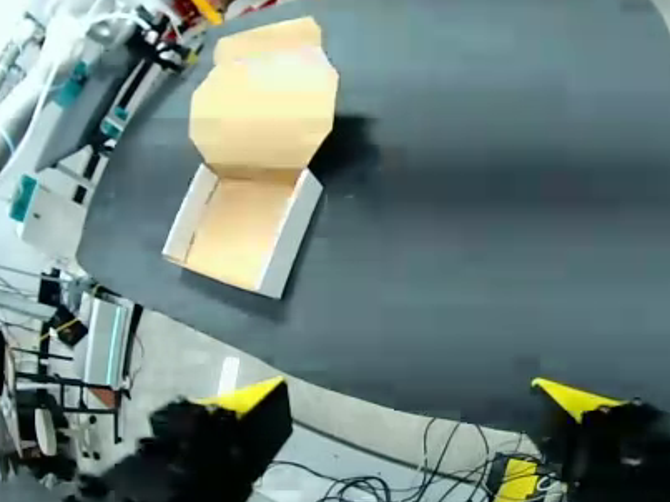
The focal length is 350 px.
Prompt: which one is more distant the point at x=198, y=195 or the point at x=122, y=369
Response: point at x=122, y=369

Prompt: i need the depth for the point at x=369, y=344
In cm, please. Number only.
Response: 33.1

Prompt: What depth would a depth sensor at the camera report for the point at x=544, y=42? In cm, please. Number only.
Response: 35.3

Prompt: Distance of the point at x=310, y=167 from camera < 100 cm? Yes or no?
Response: Yes.

